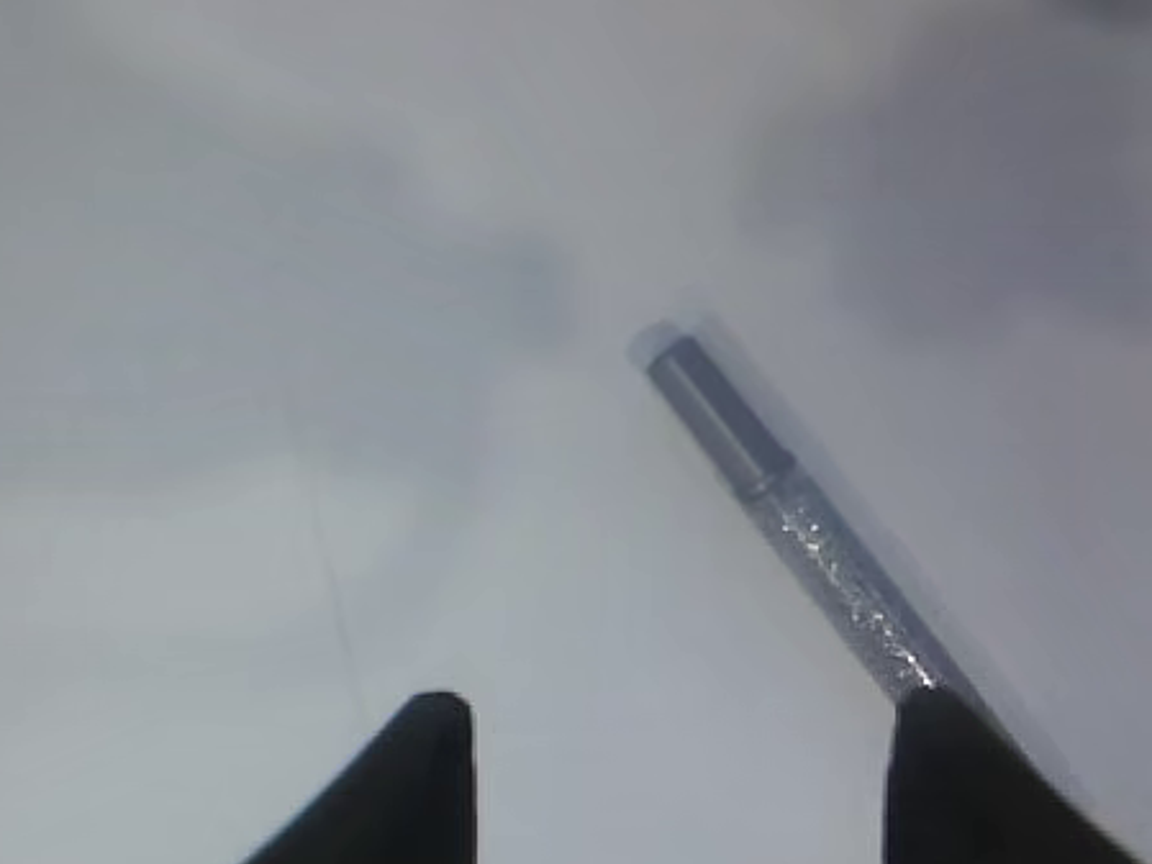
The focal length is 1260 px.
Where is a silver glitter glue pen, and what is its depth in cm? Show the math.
Pixel: (788, 506)
Edges: (785, 565), (843, 521)
Size in the image = sqrt((843 - 785)^2 + (565 - 521)^2) = 73 px
Actual size: about 1.4 cm
Distance = focal length * actual size / size in the image = 1260 * 1.4 / 73 = 24.2 cm
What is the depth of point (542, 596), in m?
0.250
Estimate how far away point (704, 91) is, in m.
0.244
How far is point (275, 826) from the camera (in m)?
0.249
